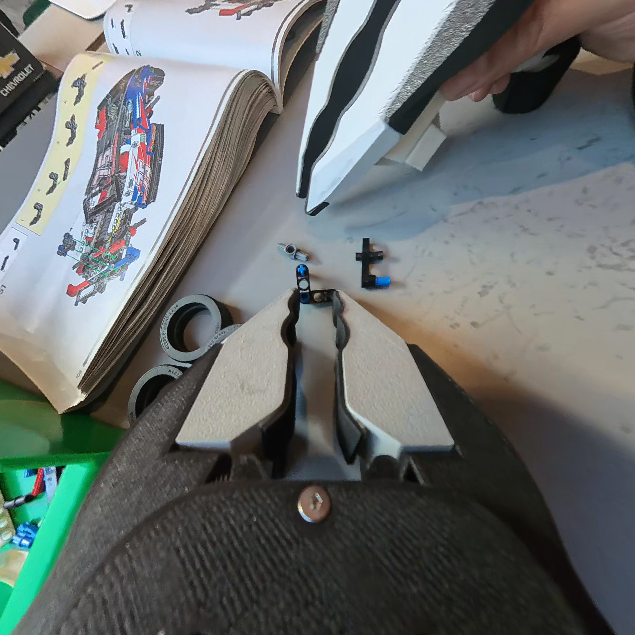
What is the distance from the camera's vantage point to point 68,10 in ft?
1.14

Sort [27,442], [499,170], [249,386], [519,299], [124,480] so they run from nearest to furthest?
[124,480]
[249,386]
[27,442]
[519,299]
[499,170]

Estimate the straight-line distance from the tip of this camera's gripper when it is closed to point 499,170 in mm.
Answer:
130

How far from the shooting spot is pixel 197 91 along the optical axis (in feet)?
0.58

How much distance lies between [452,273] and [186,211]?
167mm

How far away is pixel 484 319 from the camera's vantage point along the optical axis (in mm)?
138

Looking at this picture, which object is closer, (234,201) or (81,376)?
(81,376)

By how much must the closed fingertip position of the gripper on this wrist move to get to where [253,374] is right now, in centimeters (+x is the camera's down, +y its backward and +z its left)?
(3.3, 7.0, 2.0)

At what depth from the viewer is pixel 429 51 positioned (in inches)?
3.61

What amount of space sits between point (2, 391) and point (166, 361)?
0.10m

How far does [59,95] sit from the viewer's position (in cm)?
23.2

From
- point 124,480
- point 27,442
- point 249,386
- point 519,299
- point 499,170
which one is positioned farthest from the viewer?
point 499,170

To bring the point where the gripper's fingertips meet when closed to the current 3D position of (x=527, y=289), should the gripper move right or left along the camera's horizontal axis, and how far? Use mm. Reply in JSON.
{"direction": "right", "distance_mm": 108}

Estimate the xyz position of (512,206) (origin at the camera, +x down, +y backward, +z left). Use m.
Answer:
(-0.063, -0.150, -0.110)

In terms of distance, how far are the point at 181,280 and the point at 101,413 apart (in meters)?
0.10

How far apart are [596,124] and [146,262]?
0.907 ft

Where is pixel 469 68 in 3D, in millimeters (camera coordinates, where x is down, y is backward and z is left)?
(-96, -102, -58)

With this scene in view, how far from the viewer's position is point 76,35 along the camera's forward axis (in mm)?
325

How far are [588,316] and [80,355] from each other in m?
0.28

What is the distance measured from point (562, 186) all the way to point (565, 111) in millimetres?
53

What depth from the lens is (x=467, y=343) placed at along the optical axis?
137mm

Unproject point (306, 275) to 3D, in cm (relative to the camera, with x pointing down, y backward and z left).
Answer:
(-2.4, -15.6, 0.6)

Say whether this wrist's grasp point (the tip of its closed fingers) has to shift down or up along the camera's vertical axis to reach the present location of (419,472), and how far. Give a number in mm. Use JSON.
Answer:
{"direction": "down", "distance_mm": 49}

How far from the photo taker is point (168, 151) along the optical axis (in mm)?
181

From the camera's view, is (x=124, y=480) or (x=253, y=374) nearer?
(x=124, y=480)

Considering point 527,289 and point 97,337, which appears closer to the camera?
point 527,289

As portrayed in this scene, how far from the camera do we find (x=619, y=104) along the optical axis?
15.2 cm
